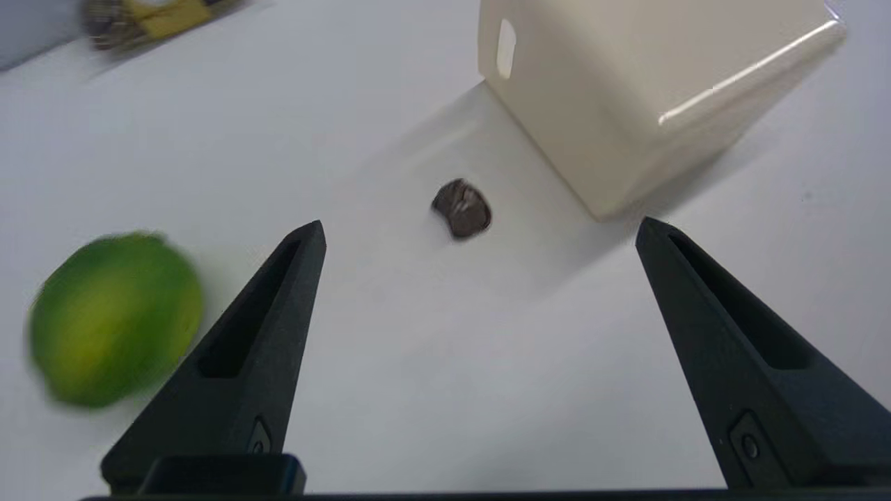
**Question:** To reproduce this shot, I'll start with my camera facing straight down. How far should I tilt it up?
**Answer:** 21°

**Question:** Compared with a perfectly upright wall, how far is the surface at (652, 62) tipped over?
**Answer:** 86°

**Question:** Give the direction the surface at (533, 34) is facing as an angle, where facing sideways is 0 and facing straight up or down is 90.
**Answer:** 1°

